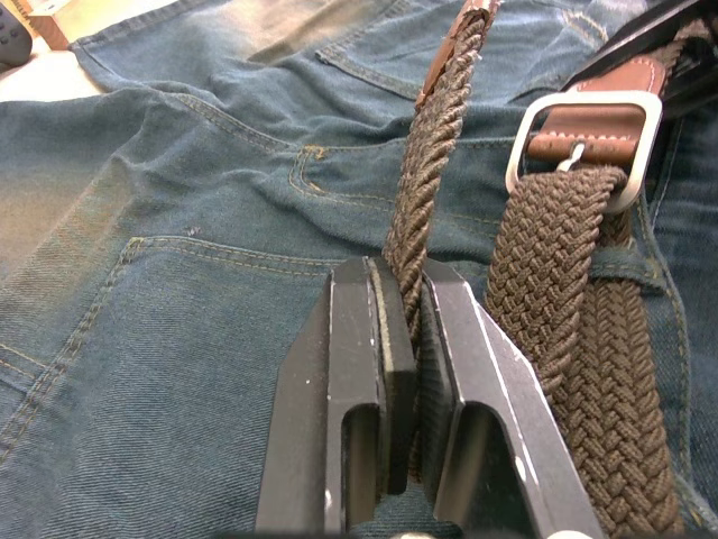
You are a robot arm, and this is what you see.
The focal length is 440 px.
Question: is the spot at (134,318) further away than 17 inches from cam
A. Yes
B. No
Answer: B.

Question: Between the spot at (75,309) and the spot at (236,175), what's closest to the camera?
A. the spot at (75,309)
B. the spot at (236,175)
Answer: A.

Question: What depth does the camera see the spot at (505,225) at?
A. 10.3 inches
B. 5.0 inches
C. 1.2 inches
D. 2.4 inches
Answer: B.

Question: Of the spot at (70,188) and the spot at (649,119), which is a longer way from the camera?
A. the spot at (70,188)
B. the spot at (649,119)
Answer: A.

